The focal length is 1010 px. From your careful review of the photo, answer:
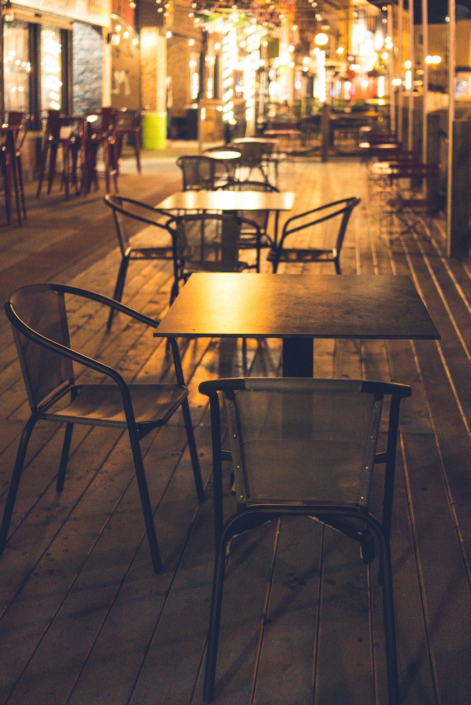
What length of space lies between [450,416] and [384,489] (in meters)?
1.58

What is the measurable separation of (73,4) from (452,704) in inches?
596

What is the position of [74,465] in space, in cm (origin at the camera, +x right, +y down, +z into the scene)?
(-63, 44, 401)

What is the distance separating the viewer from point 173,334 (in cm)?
297

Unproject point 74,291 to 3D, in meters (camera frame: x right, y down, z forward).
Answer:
(-0.55, -0.21, 3.45)

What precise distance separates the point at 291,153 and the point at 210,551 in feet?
58.8

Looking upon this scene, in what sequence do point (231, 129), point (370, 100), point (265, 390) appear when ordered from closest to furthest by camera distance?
point (265, 390) < point (231, 129) < point (370, 100)

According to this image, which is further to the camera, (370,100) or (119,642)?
(370,100)

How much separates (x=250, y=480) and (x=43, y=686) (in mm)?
713

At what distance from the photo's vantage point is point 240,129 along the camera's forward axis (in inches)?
897

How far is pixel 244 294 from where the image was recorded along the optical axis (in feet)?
11.8

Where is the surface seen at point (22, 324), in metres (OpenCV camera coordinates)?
(-0.64, -0.09, 3.05)

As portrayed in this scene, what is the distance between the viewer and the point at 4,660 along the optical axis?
2623mm

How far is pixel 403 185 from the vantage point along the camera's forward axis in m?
16.0

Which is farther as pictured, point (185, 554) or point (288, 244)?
point (288, 244)

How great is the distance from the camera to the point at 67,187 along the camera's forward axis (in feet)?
42.2

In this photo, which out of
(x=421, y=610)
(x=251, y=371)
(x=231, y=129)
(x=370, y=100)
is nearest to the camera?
(x=421, y=610)

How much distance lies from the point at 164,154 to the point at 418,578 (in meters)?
19.8

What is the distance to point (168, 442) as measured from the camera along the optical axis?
4.28 metres

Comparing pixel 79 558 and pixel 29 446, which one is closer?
pixel 79 558

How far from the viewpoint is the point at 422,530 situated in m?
3.41

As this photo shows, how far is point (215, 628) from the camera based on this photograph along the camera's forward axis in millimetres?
2472

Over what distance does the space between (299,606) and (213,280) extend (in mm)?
1392
